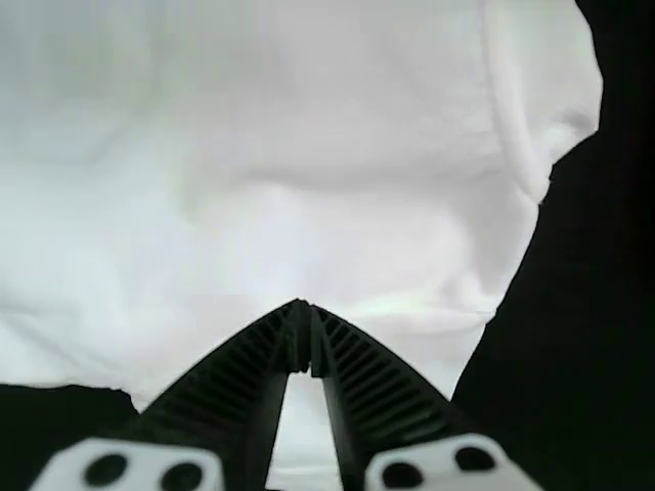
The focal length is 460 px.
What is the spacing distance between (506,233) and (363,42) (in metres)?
0.087

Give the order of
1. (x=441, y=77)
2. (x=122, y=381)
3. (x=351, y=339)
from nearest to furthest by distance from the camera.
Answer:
(x=351, y=339) → (x=441, y=77) → (x=122, y=381)

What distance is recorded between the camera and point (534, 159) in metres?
0.168

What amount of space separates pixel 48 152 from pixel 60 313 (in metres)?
0.066

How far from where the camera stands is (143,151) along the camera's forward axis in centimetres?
17.4

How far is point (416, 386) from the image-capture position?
9.5 cm

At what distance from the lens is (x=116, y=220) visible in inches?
7.16

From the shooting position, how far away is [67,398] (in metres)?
0.211

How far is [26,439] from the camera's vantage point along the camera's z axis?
8.64 inches

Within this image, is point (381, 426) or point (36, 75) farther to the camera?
point (36, 75)

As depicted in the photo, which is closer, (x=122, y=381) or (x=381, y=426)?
(x=381, y=426)

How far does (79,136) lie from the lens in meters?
0.173

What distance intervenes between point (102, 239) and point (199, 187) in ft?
0.148

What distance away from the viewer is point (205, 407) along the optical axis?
0.293 ft

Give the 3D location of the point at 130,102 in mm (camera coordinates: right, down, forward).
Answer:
(-69, -49, 168)

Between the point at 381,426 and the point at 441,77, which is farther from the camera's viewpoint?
the point at 441,77

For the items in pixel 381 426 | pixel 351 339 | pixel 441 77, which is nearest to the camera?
pixel 381 426

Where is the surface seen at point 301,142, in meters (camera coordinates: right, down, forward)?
(-0.008, -0.035, 0.169)

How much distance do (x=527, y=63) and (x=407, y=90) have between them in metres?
0.040

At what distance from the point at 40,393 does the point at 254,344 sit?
0.155 metres

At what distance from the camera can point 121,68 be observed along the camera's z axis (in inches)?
6.48

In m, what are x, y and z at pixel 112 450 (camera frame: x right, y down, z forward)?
(-0.034, 0.034, 0.075)

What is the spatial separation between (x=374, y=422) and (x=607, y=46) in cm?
14.9
